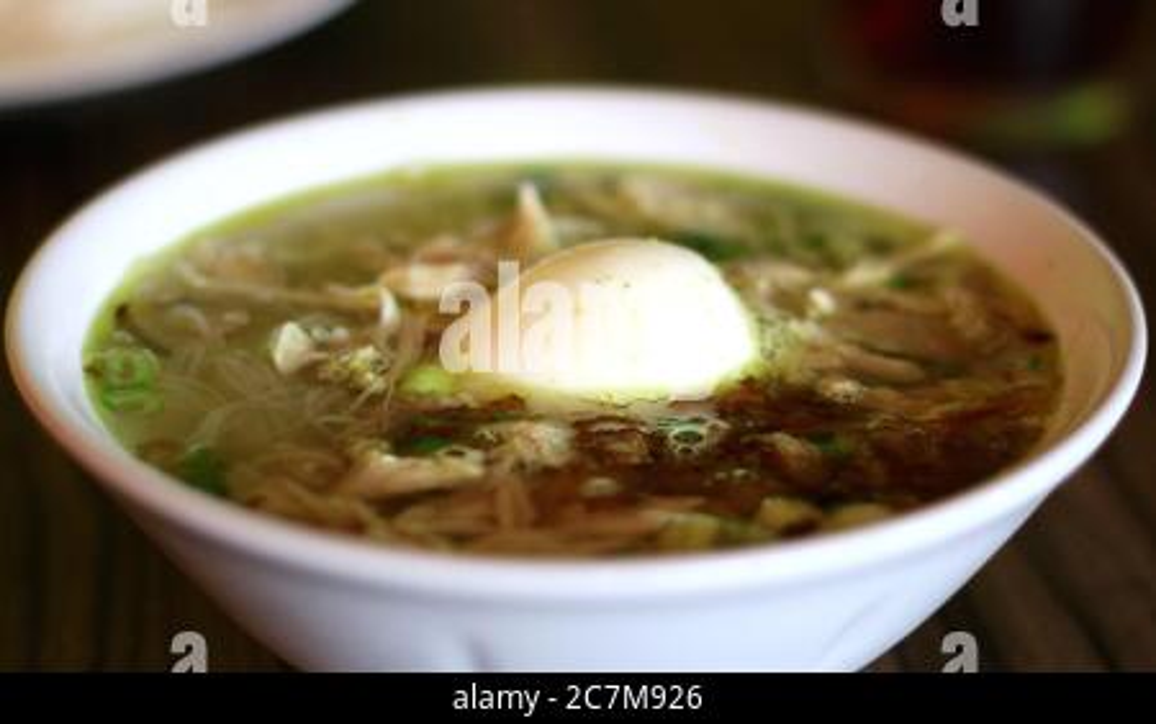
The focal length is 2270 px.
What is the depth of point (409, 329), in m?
0.348
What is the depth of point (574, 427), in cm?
31.9
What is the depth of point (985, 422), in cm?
32.5
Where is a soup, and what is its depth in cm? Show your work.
Position in the image: (602, 432)
Edges: (86, 355), (1057, 363)
Size in the image = √((1057 − 86)² + (363 − 355)²) = 971 px
Real size ≈ 14.4 cm
Depth = focal length × real size / size in the image = 2270 × 14.4 / 971 = 33.7 cm
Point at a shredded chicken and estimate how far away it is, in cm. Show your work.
Position in the image: (409, 473)
Edges: (337, 483), (484, 465)
Size in the image = √((484 − 337)² + (483 − 465)²) = 148 px
Real size ≈ 2.0 cm
Depth = focal length × real size / size in the image = 2270 × 2.0 / 148 = 30.7 cm
